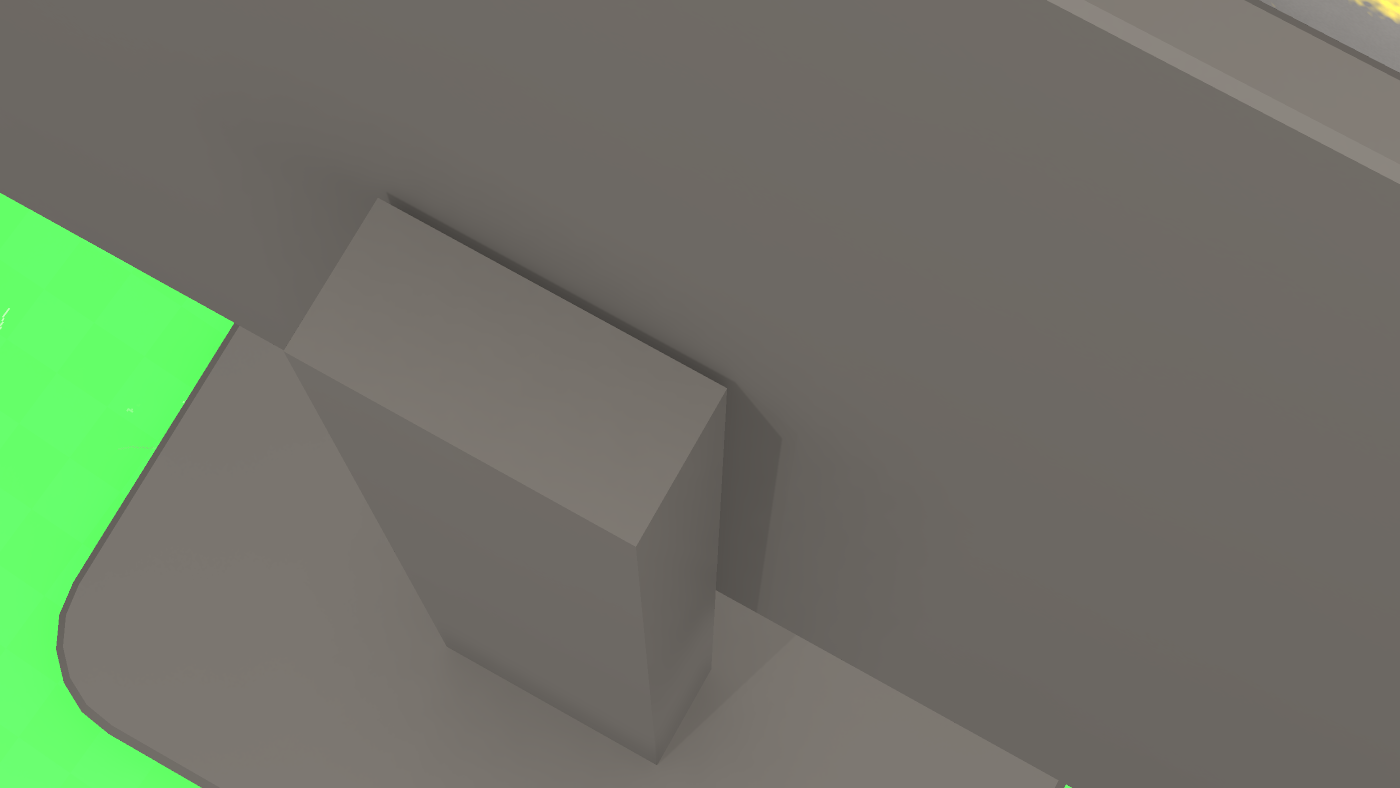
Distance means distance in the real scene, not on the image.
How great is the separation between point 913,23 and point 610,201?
0.104 m

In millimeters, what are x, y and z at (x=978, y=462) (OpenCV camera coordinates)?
(35, 9, 358)

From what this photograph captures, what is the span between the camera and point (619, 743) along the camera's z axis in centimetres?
64.4

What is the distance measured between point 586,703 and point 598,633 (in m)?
0.119

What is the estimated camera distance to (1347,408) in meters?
0.268

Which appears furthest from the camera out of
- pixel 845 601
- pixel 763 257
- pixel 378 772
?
pixel 378 772

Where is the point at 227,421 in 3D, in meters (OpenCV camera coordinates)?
(-0.109, 0.006, 0.662)

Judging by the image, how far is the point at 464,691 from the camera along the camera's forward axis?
0.648 meters

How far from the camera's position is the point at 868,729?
0.646m

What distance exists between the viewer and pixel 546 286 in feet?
1.297

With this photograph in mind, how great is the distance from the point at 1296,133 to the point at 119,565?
1.561 ft

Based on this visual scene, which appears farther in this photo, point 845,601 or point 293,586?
point 293,586

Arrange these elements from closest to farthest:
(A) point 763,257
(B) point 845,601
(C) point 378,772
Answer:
1. (A) point 763,257
2. (B) point 845,601
3. (C) point 378,772

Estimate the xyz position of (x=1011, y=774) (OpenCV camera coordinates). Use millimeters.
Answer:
(70, 86, 644)

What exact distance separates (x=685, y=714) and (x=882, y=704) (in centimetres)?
4.5

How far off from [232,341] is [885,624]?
230mm

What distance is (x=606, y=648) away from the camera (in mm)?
498

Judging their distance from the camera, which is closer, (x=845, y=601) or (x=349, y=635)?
(x=845, y=601)

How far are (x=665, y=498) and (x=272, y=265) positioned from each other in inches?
5.11

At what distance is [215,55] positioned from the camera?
37.4cm

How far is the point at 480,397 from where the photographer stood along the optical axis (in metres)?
0.386

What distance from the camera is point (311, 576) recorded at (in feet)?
2.145

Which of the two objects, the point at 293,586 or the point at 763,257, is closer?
the point at 763,257
